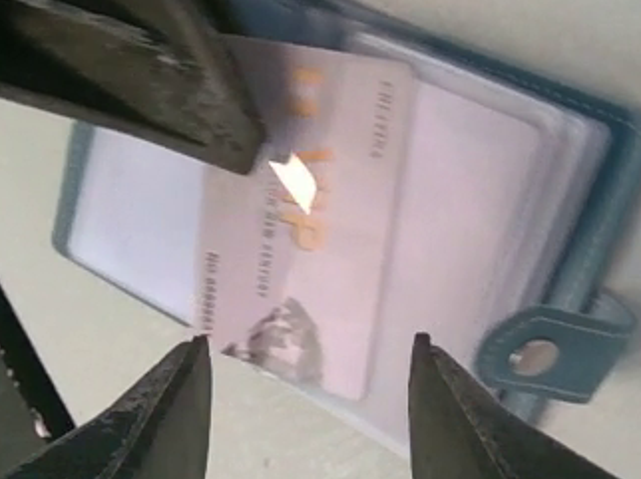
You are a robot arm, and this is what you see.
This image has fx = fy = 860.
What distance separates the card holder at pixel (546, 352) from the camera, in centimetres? about 17.4 centimetres
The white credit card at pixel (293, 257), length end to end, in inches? about 3.4 inches
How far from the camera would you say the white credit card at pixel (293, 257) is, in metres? about 0.220 metres
